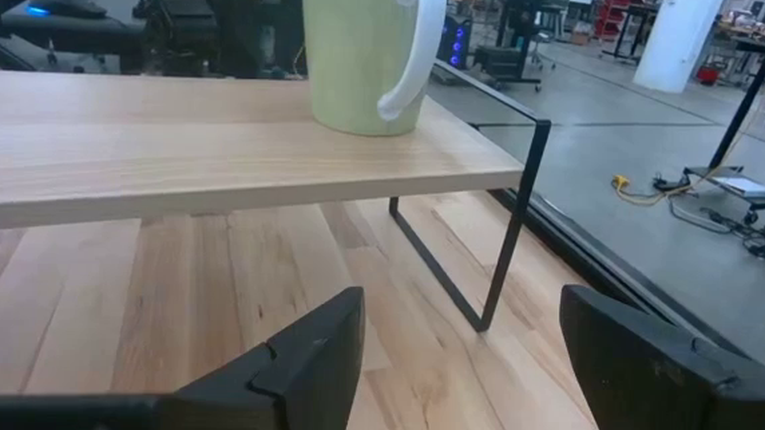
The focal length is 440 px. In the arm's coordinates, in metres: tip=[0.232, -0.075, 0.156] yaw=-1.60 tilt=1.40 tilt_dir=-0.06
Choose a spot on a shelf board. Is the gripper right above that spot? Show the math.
Shelf board: at (193, 142)
Going straight down, the gripper lands: below the picture
Offset right in the picture ≈ -0.133 m
Offset up in the picture ≈ 0.147 m
Picture right, in the arm's axes = (cos(yaw), sin(yaw)) = (cos(-1.60), sin(-1.60)) = (-0.029, -1.000)
Picture up, in the arm's axes = (-sin(yaw), cos(yaw)) = (1.000, -0.029)
Move = offset right × picture right + offset up × picture up = -0.133 × (-0.029, -1.000) + 0.147 × (1.000, -0.029) = (0.151, 0.129) m
Goal = tip + move = (0.232, -0.075) + (0.151, 0.129) = (0.383, 0.054) m
Distance to move = √(0.151² + 0.129²) = 0.199 m
Lined up (within 0.02 m)? 0.199 ≥ 0.02, so no
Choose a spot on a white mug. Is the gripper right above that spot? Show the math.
White mug: at (367, 56)
Going straight down, the gripper lands: below the picture
Offset right in the picture ≈ -0.047 m
Offset up in the picture ≈ 0.191 m
Picture right, in the arm's axes = (cos(yaw), sin(yaw)) = (cos(-1.60), sin(-1.60)) = (-0.029, -1.000)
Picture up, in the arm's axes = (-sin(yaw), cos(yaw)) = (1.000, -0.029)
Move = offset right × picture right + offset up × picture up = -0.047 × (-0.029, -1.000) + 0.191 × (1.000, -0.029) = (0.192, 0.041) m
Goal = tip + move = (0.232, -0.075) + (0.192, 0.041) = (0.424, -0.034) m
Distance to move = √(0.192² + 0.041²) = 0.196 m
Lined up (within 0.02 m)? 0.196 ≥ 0.02, so no
